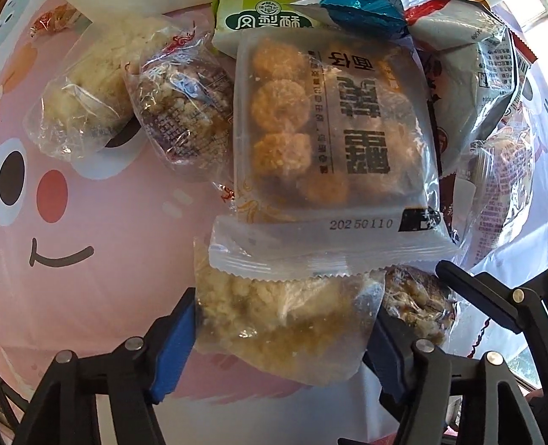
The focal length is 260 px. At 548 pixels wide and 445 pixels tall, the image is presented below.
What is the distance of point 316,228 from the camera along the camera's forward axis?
0.247ft

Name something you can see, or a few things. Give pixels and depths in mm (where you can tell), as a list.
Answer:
- pink cartoon tablecloth (66, 299): 114 mm
- dark crumbly bag (185, 108): 86 mm
- green pack (265, 21)
- large cookie pack (320, 129): 73 mm

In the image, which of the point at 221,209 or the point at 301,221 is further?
the point at 221,209

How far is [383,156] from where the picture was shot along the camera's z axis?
74mm

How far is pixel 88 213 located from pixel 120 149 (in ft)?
0.125

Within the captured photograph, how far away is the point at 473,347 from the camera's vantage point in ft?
0.445

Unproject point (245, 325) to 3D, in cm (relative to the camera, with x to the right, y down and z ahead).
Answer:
(-1.0, 3.7, 8.9)

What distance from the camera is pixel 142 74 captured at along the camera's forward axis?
0.272ft

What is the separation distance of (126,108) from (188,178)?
0.154 ft

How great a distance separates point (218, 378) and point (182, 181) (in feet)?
0.344

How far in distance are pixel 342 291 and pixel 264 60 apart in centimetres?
8.2

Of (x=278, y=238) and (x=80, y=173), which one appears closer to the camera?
(x=278, y=238)

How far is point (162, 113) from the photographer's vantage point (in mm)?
85

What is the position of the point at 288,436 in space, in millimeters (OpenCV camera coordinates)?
(9, 139, 129)

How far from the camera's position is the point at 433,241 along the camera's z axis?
0.261 feet

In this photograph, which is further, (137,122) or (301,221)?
(137,122)

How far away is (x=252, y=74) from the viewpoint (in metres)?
0.075

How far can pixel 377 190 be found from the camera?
7.5 cm
